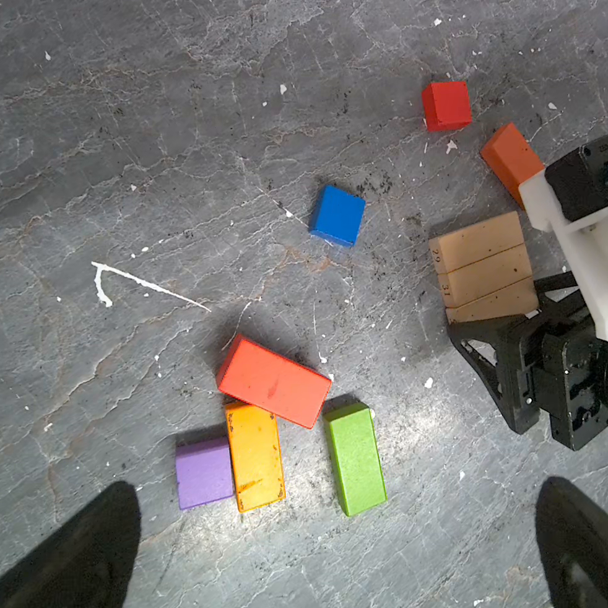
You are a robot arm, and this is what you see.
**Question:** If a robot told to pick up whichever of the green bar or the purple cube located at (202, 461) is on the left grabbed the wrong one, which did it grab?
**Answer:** the green bar

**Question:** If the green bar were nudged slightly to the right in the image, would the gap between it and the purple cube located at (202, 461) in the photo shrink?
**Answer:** no

